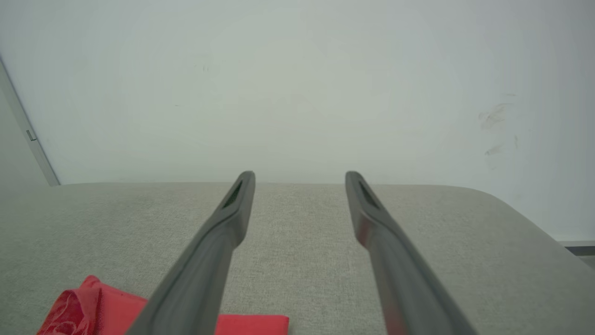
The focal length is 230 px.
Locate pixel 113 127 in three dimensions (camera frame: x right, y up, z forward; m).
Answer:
(-0.562, 0.115, 0.688)

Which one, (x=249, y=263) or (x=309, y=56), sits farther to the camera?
(x=309, y=56)

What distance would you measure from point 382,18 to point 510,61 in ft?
1.03

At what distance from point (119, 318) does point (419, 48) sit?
2.242ft

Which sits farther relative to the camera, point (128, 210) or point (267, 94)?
point (267, 94)

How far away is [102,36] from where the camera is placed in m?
0.59

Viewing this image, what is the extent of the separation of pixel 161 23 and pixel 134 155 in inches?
15.79

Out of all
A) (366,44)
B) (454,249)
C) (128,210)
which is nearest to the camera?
(454,249)

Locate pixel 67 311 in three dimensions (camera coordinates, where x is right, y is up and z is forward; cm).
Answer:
(-20.2, -13.0, 18.7)

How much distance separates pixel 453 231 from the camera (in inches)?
12.90

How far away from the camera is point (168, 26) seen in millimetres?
563

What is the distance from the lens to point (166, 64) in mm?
599

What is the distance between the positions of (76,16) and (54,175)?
566mm

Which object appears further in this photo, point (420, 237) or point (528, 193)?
point (528, 193)

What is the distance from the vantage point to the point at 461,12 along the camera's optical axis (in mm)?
484

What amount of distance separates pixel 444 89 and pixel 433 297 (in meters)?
0.62

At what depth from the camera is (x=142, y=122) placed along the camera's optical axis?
0.67 metres

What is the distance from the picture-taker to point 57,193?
51.2cm

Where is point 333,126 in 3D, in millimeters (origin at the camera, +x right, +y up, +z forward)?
(98, 101, 605)

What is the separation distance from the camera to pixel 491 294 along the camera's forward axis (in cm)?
23.4

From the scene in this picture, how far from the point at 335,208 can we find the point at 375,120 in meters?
0.31

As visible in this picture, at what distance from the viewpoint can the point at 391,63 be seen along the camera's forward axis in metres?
0.54

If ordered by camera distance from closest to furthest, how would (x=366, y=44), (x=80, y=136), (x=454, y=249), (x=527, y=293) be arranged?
(x=527, y=293), (x=454, y=249), (x=366, y=44), (x=80, y=136)
